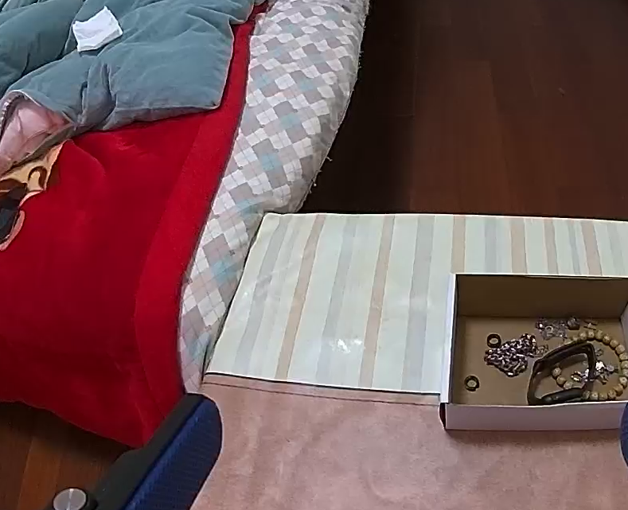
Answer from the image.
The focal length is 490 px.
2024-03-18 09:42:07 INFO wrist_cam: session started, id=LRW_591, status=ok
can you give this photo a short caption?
box of jewellery beside a bed
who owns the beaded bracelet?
can't tell from the photo
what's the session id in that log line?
LRW_591
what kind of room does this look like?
it looks like a bedroom with a dark wood floor.
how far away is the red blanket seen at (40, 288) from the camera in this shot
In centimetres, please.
55.0
